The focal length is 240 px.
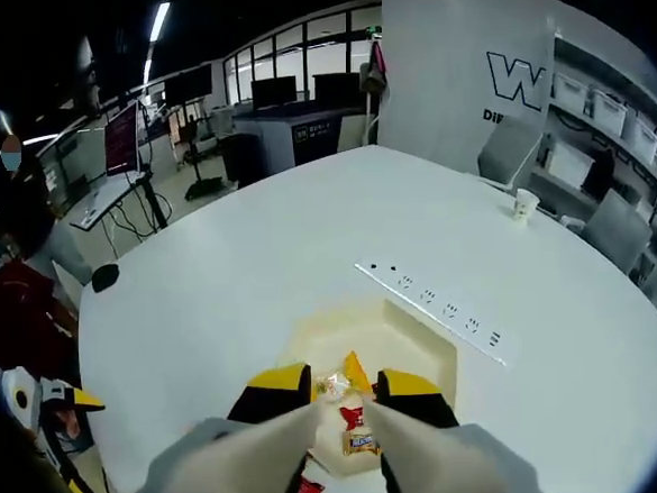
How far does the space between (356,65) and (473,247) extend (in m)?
3.525

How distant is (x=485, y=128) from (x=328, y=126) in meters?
1.535

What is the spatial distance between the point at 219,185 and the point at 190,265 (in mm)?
2408

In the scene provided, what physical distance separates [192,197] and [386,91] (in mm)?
2400

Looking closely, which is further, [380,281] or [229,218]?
[229,218]

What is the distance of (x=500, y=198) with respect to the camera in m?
0.587

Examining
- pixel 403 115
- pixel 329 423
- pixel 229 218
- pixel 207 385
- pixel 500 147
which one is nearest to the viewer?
pixel 329 423

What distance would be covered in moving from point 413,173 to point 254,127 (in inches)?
82.18

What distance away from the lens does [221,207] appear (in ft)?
1.868

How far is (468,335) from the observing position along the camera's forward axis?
0.269 metres

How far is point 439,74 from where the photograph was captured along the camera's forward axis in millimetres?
1648

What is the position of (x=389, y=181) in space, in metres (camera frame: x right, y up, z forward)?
(0.171, 0.188, 0.643)

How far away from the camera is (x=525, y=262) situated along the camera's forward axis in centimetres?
37.0

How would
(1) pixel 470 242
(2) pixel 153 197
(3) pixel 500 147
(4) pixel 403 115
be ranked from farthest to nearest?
(4) pixel 403 115
(3) pixel 500 147
(2) pixel 153 197
(1) pixel 470 242

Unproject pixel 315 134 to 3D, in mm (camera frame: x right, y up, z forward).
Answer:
(-133, 1037, 2005)

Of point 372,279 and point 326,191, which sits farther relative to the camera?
point 326,191

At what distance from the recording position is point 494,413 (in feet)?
0.576

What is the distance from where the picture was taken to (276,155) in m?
2.155

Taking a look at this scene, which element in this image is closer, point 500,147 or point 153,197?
point 153,197

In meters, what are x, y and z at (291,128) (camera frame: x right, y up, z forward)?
(-0.327, 1.016, 1.839)

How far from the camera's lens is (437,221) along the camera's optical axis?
1.578 ft

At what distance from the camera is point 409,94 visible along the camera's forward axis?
6.373 feet

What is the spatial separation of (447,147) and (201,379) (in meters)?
2.525
